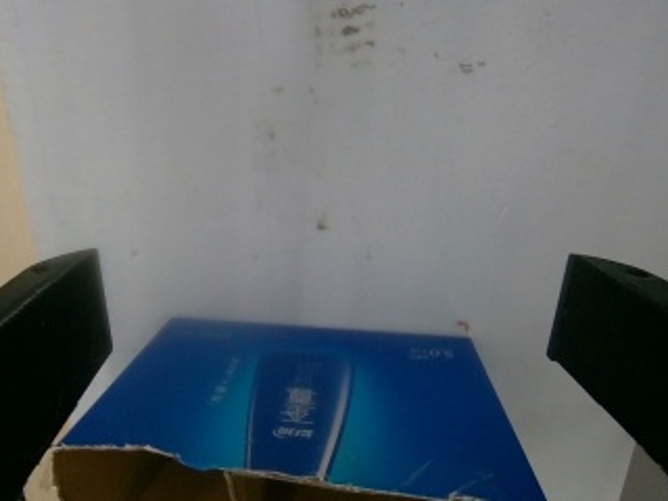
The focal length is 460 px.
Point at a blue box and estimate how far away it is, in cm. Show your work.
Position in the image: (339, 412)
Edges: (93, 408), (504, 413)
Apparent span = √((504 - 93)² + (413 - 408)²) = 411 px
Actual span ≈ 24.5 cm
Distance from the camera = focal length · actual span / apparent span = 460 · 24.5 / 411 = 27.4 cm
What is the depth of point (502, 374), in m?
0.364
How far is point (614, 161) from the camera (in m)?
0.303
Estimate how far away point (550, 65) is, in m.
0.290
